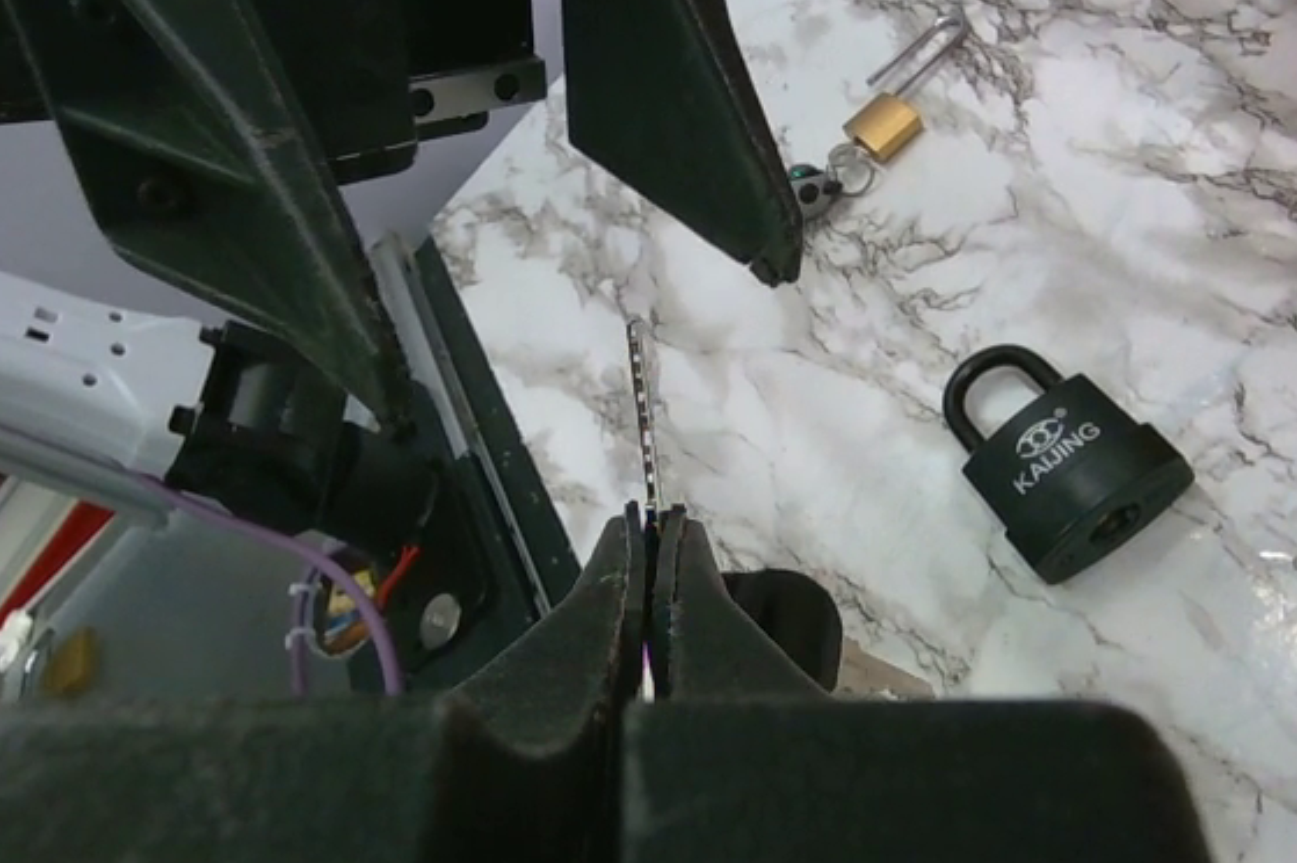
[INFO] camera proximity the small brass padlock at (887, 121) vs the black padlock at (1073, 474): black padlock
[INFO] the black padlock at (1073, 474) width across (millimeters): 51
